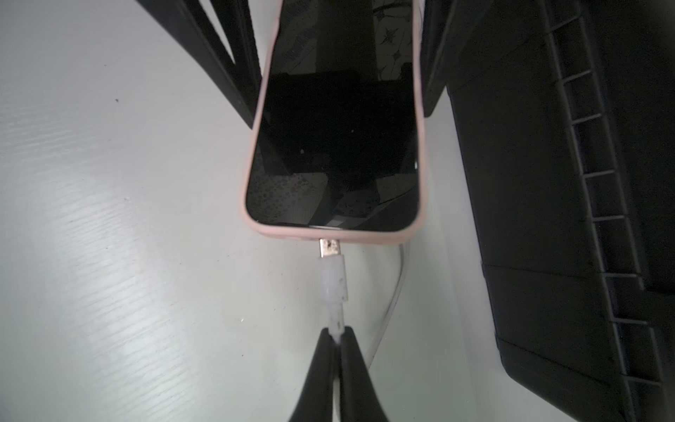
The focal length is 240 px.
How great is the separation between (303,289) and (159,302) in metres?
0.096

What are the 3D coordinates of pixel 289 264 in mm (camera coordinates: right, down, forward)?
(-35, 42, 186)

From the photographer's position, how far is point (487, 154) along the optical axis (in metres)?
0.223

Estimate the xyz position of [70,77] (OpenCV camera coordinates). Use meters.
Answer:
(-0.167, -0.077, 0.149)

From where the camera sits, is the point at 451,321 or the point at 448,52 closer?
the point at 448,52

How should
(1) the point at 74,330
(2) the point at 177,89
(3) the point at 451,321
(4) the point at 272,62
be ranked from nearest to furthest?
(4) the point at 272,62 → (1) the point at 74,330 → (2) the point at 177,89 → (3) the point at 451,321

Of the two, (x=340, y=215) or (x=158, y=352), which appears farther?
(x=158, y=352)

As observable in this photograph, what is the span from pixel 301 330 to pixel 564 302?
0.201 meters

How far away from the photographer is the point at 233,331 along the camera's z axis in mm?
168

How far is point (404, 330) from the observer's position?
0.216 m

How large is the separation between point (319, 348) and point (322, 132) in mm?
74

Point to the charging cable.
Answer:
(333, 282)

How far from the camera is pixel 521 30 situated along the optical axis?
0.582ft

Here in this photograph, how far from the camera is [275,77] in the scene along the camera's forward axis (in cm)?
10.1

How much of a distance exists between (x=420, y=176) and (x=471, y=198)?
0.655 ft

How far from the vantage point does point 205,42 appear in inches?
3.06

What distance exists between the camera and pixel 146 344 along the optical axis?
0.491 feet

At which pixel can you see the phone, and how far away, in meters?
[336, 146], 0.092 meters

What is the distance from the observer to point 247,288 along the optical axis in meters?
0.173
